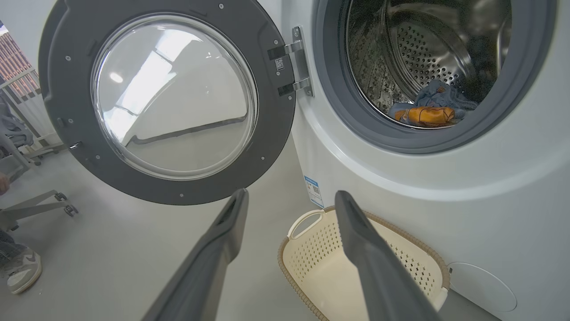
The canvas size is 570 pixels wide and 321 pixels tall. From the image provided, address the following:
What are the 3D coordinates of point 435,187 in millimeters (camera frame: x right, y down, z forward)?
(238, 43, 336)

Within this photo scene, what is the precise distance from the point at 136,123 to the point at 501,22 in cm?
73.5

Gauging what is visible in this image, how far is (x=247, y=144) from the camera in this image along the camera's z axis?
0.469 meters

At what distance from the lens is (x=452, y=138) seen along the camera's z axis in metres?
0.284

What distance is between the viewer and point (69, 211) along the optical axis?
1098mm

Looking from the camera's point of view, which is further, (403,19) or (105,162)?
(403,19)

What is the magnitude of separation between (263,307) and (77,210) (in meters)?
1.209

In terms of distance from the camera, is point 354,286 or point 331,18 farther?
point 354,286

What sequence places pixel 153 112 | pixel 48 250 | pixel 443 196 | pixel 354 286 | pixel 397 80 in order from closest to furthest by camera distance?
1. pixel 443 196
2. pixel 153 112
3. pixel 354 286
4. pixel 397 80
5. pixel 48 250

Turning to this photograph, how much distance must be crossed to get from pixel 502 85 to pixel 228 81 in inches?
15.29

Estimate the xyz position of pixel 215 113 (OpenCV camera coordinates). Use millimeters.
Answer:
(-134, -90, 424)

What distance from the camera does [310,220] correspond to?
20.10 inches

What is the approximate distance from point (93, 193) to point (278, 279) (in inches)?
50.56

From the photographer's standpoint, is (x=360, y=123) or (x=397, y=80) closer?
(x=360, y=123)

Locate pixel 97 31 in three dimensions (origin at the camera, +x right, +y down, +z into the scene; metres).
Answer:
(-0.288, -0.198, 0.320)

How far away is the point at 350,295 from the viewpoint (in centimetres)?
46.6

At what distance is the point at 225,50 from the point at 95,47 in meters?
0.203

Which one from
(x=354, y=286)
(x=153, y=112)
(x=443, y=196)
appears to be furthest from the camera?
(x=354, y=286)

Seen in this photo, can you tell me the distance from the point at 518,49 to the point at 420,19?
15.35 inches

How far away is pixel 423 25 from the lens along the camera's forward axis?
1.648 feet

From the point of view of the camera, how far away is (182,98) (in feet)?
1.302

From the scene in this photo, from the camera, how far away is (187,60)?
0.373 meters

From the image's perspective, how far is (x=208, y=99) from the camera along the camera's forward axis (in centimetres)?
41.0
